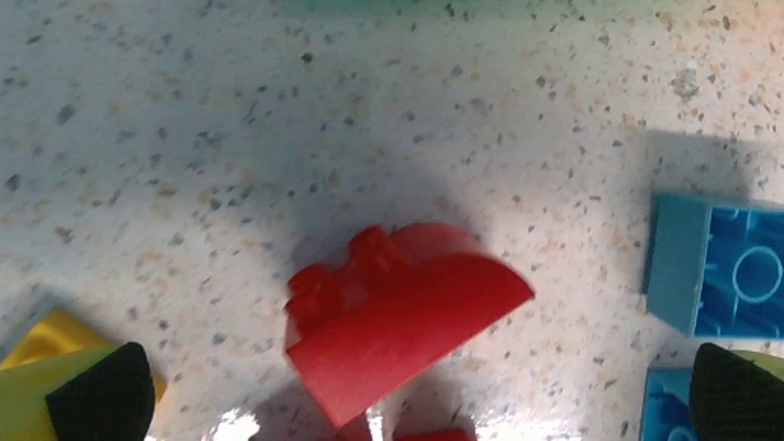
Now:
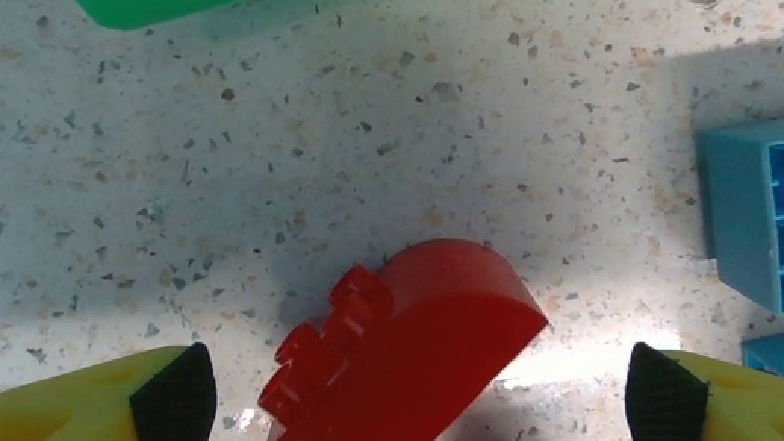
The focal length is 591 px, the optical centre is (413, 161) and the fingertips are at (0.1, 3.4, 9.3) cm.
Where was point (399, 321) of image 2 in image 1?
[420, 268]
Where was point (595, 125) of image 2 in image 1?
[583, 165]
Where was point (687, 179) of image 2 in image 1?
[639, 226]
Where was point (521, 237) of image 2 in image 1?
[505, 238]
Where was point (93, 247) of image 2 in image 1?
[149, 153]
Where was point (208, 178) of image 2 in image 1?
[269, 121]
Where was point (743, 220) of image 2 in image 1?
[679, 261]
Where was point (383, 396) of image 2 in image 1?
[393, 322]
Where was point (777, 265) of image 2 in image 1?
[698, 300]
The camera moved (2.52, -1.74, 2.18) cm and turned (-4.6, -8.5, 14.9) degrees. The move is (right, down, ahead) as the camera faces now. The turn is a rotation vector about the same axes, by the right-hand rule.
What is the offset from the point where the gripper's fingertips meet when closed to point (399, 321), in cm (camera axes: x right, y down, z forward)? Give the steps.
Same point in image 1: (420, 268)
Lens distortion: small
Without the rotation = (420, 268) rotated by (4.6, 8.5, -14.9) degrees = (528, 205)
Disparity in x = 528 - 399 = 129 px
Pixels from centre = 528 - 413 = 115 px
Depth = (focal length · move right - pixels from centre · move ahead) / disparity = (591 · 2.52 - 115 · 2.18) / 129 = (1489.32 - 250.7) / 129 = 1238.62 / 129 = 9.6 cm
Right of the camera = (x - centre x) · depth / focal length = (399 - 413) · 9.6 / 591 = -0.2 cm
Down from the camera = (y - centre y) · depth / focal length = (321 - 161) · 9.6 / 591 = 2.6 cm
From the fingertips = (right, down, depth) - fingertips = (-0.2, 2.6, 9.6) - (0.1, 3.4, 9.3) = (-0.3, -0.8, 0.3) cm
Between the fingers? maybe
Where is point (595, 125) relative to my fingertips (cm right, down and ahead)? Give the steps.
Same point in image 1: (583, 165)
Lens distortion: small
Without the rotation = (583, 165) rotated by (4.6, 8.5, -14.9) degrees = (672, 58)
Disparity in x = 672 - 595 = 77 px
Pixels from centre = 672 - 413 = 259 px
Depth = (focal length · move right - pixels from centre · move ahead) / disparity = (591 · 2.52 - 259 · 2.18) / 77 = (1489.32 - 564.62) / 77 = 924.7 / 77 = 12.0 cm
Right of the camera = (x - centre x) · depth / focal length = (595 - 413) · 12.0 / 591 = 3.7 cm
Down from the camera = (y - centre y) · depth / focal length = (125 - 161) · 12.0 / 591 = -0.7 cm
From the fingertips = (right, down, depth) - fingertips = (3.7, -0.7, 12.0) - (0.1, 3.4, 9.3) = (3.6, -4.1, 2.7) cm
Between the fingers? no
